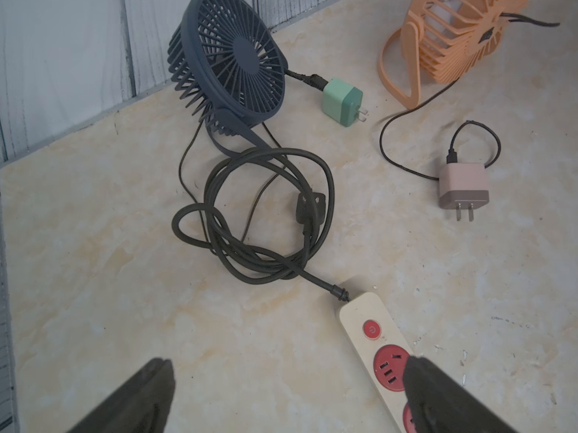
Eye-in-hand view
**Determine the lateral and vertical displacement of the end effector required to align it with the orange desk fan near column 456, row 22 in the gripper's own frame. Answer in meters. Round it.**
0.17 meters to the right and 0.14 meters up

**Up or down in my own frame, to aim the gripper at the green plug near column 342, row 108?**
up

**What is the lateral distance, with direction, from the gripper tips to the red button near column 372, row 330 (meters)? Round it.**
0.09 meters to the right

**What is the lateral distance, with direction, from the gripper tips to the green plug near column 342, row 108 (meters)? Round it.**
0.08 meters to the right

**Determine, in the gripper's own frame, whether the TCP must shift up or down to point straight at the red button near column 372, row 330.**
down

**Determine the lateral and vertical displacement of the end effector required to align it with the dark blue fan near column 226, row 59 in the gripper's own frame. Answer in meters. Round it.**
0.06 meters to the left and 0.11 meters up

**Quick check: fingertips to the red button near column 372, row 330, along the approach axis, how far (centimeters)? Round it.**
10 centimeters

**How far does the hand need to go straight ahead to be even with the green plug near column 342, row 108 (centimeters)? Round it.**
27 centimeters

